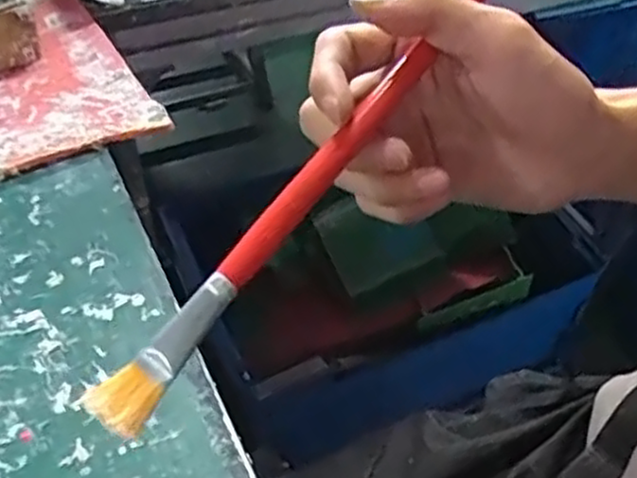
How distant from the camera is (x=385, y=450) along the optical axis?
0.499 metres

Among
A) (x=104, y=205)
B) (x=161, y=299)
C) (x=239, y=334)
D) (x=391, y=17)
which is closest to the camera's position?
(x=391, y=17)

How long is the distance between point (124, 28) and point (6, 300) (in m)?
0.253

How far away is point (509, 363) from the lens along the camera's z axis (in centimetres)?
111.4

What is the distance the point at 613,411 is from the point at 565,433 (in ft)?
0.113

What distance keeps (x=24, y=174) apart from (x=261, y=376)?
664 millimetres

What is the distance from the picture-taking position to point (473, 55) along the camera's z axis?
0.870 ft

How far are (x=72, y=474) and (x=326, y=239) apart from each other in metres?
0.839

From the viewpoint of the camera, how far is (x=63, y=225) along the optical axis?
0.373 m

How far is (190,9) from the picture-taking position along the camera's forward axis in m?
0.544

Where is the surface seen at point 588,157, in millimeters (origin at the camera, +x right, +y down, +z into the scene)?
(107, -32, 294)

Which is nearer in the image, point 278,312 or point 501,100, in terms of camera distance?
point 501,100

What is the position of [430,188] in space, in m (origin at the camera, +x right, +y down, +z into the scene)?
(0.041, -0.018, 0.276)

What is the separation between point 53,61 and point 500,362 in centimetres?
81.4

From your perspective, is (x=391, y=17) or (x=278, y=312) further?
(x=278, y=312)

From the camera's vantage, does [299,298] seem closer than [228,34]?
No

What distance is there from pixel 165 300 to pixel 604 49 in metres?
1.412

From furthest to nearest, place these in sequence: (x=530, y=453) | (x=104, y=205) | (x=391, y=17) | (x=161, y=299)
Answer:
(x=530, y=453), (x=104, y=205), (x=161, y=299), (x=391, y=17)

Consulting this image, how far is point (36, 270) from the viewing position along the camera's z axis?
0.354 m

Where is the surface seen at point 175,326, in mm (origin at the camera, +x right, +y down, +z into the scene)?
(-45, 27, 236)

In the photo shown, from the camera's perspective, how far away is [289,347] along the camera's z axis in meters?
1.046

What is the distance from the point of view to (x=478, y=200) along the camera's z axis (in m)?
0.324

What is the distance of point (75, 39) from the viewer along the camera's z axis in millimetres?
477
